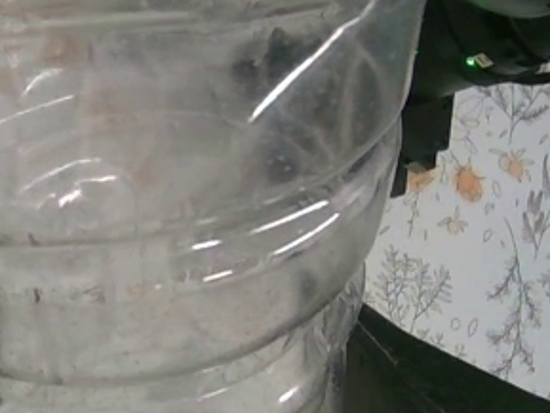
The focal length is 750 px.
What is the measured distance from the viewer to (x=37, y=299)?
0.225 ft

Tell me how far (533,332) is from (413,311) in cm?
8.0

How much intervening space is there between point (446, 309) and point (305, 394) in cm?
36.5

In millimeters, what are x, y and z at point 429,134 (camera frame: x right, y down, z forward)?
(61, -29, 316)

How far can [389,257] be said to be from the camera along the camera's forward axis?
0.42 meters

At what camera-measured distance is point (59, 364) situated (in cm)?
6.9

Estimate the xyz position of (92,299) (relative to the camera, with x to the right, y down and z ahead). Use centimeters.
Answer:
(-1.7, 0.9, 7.0)

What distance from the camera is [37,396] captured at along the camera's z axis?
6.9 cm

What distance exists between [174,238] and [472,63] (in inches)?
8.68

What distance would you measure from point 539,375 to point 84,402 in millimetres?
420

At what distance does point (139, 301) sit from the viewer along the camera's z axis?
0.07m

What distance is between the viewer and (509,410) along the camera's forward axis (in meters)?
0.08

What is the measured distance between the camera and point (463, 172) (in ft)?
1.52

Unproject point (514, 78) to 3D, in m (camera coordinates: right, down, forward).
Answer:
(0.082, -0.045, 0.279)

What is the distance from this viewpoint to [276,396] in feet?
0.26

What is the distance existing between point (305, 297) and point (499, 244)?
0.40m

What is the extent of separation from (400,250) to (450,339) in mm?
55

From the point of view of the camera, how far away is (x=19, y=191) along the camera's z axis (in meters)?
0.07
